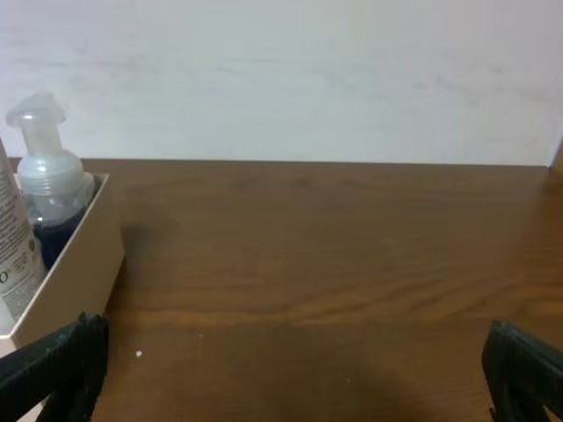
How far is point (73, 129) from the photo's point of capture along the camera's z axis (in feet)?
1.901

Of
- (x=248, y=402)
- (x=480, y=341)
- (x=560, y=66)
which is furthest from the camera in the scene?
(x=560, y=66)

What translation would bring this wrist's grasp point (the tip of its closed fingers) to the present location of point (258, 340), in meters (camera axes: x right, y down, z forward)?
(-0.021, 0.071, 0.215)

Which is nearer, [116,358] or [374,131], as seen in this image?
[116,358]

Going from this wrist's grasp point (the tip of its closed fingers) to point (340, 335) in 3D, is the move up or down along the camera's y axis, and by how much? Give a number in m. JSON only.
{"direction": "down", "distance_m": 0.070}

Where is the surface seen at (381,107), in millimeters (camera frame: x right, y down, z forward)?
(158, -163, 593)

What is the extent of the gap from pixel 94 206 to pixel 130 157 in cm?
32.6

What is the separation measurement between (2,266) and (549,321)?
422mm

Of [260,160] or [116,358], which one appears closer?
[116,358]

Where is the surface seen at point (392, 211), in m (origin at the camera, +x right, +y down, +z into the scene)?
(0.147, 0.001, 0.501)

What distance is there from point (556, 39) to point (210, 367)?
660mm

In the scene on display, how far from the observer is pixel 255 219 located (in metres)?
0.469

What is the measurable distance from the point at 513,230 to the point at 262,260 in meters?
0.325

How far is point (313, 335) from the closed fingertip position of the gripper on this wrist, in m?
0.233

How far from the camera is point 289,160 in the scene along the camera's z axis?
630mm

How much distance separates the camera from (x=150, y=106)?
1.868ft

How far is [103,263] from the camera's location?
1.075 ft

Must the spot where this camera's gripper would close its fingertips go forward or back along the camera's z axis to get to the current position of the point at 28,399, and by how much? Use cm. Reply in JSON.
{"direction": "back", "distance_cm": 2.4}

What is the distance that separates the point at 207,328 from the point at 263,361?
57 millimetres

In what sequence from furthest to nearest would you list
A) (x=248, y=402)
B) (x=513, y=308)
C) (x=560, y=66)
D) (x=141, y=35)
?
(x=560, y=66)
(x=141, y=35)
(x=513, y=308)
(x=248, y=402)

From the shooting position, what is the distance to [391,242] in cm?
43.8

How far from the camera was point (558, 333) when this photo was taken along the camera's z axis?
327mm

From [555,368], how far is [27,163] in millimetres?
315

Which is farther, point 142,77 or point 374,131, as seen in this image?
point 374,131

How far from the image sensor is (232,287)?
1.190ft

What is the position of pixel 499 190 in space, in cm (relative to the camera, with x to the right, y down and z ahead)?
(33.4, -3.2, 57.0)

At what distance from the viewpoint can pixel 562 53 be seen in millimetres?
567
